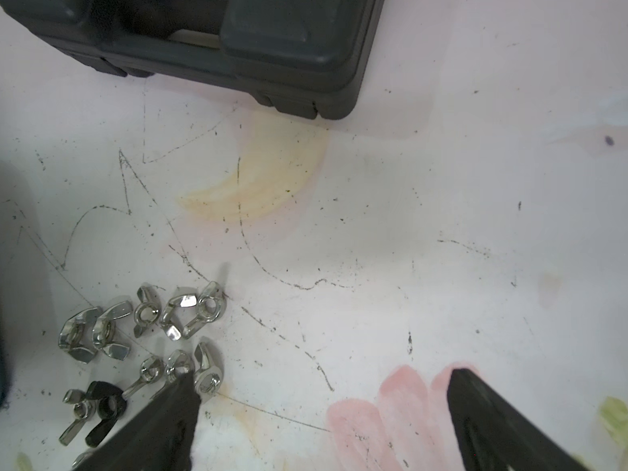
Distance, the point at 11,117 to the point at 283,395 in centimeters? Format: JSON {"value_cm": 32.2}
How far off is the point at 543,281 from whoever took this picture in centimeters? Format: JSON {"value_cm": 15.9}
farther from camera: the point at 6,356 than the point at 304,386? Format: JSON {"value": true}
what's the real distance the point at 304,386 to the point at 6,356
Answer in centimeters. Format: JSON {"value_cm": 25.0}
